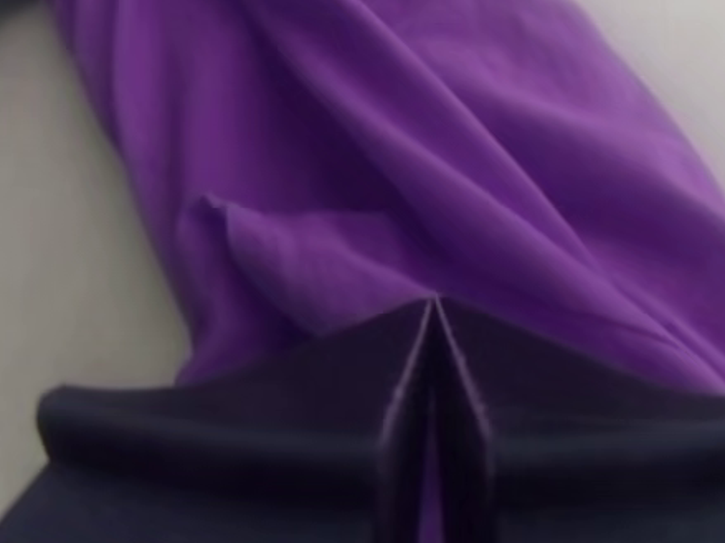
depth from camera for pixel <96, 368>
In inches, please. 7.8
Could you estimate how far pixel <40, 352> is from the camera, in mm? 205
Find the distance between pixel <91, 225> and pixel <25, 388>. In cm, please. 7.6
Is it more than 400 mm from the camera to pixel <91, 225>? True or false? False
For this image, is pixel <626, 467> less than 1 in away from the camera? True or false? False
